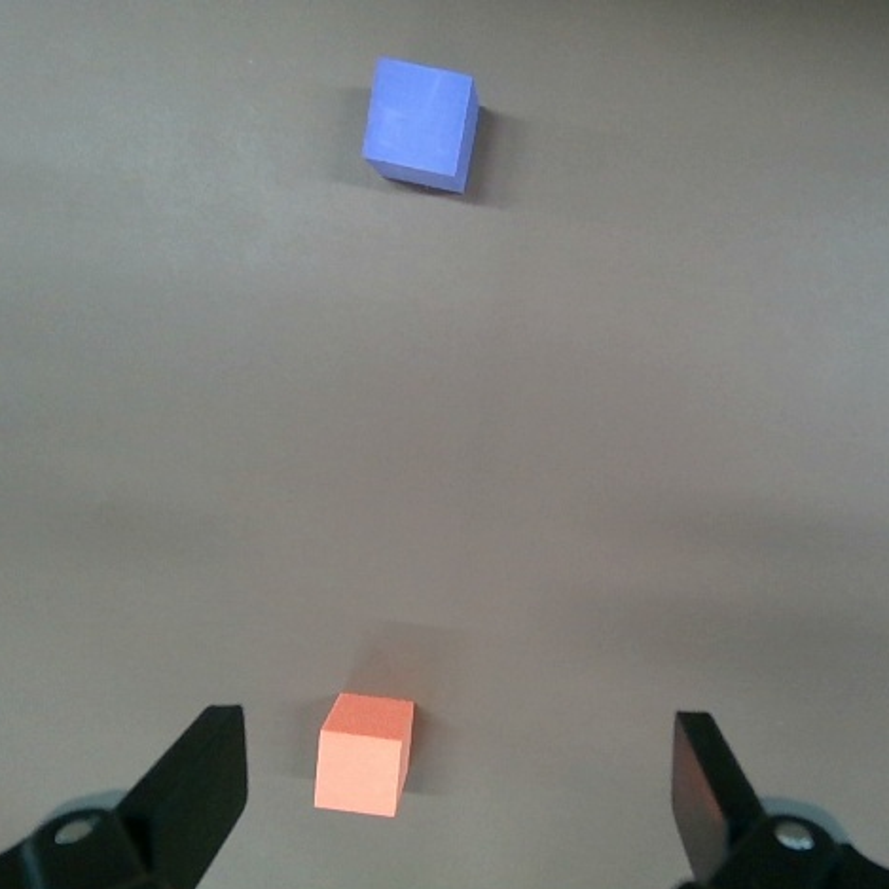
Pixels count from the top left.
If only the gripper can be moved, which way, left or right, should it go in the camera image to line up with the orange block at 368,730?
left
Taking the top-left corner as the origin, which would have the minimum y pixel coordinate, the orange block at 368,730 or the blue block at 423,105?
the blue block
